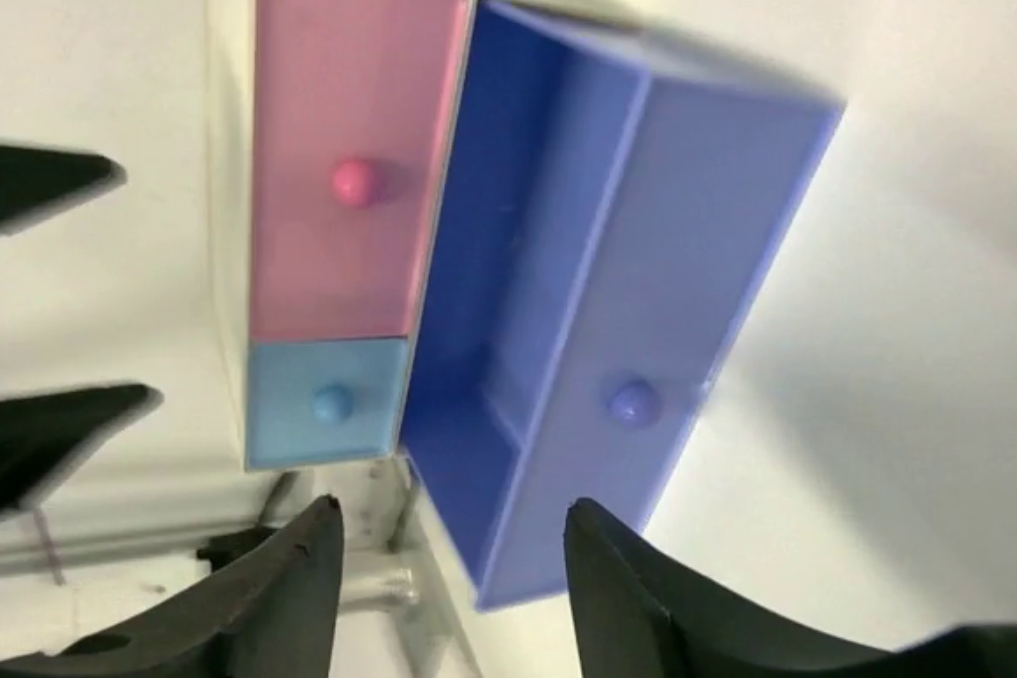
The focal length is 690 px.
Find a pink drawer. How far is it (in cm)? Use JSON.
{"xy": [359, 58], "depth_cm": 25.8}
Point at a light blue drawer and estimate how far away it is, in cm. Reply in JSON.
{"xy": [324, 397], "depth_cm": 34.1}
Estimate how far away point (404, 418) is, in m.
0.398
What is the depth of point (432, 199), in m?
0.304
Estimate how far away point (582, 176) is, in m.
0.328
